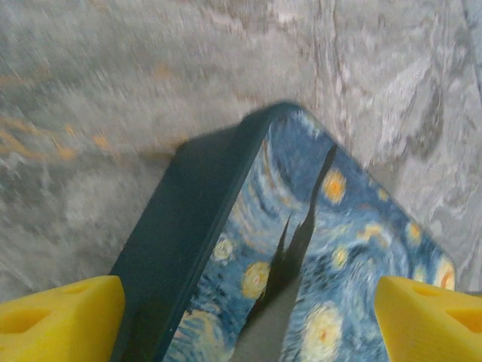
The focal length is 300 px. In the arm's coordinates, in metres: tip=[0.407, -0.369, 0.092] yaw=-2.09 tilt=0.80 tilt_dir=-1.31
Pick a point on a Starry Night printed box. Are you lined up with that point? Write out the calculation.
Starry Night printed box: at (305, 235)
Going straight down, the gripper lands at: (248, 292)
Offset right in the picture ≈ 0.022 m
Offset up in the picture ≈ 0.016 m
Picture right, in the arm's axes = (cos(yaw), sin(yaw)) = (cos(-2.09), sin(-2.09)) = (-0.496, -0.868)
Picture up, in the arm's axes = (-sin(yaw), cos(yaw)) = (0.868, -0.496)
Move = offset right * picture right + offset up * picture up = 0.022 * (-0.496, -0.868) + 0.016 * (0.868, -0.496) = (0.003, -0.027) m
New position = tip + move = (0.407, -0.369) + (0.003, -0.027) = (0.410, -0.396) m
Distance to move = sqrt(0.003^2 + (-0.027)^2) = 0.027 m
Lined up (within 0.02 m)? 0.027 >= 0.02, so no
